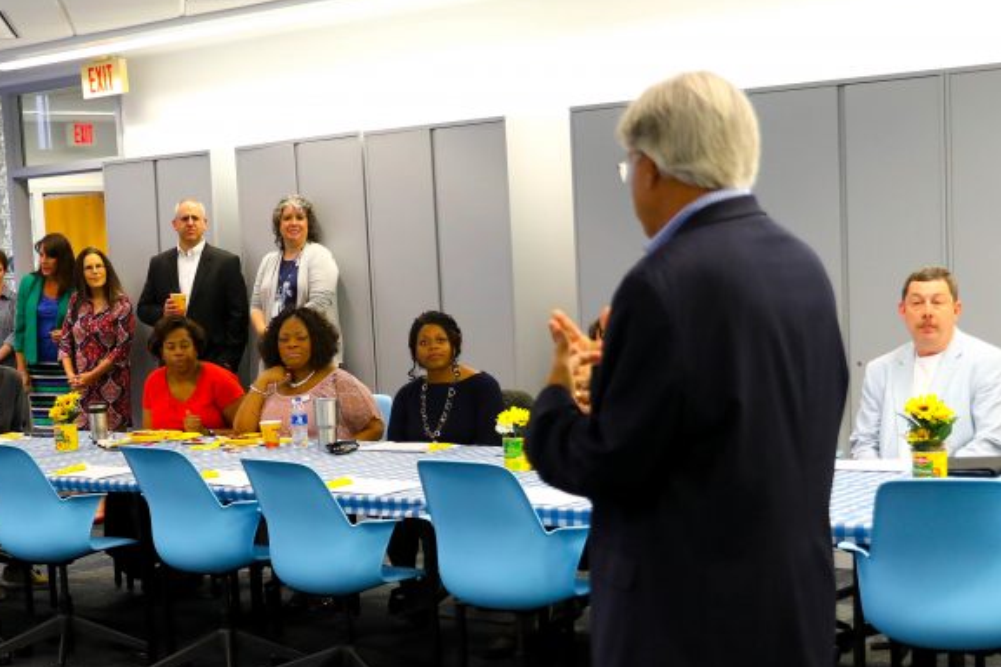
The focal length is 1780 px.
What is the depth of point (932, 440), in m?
5.238
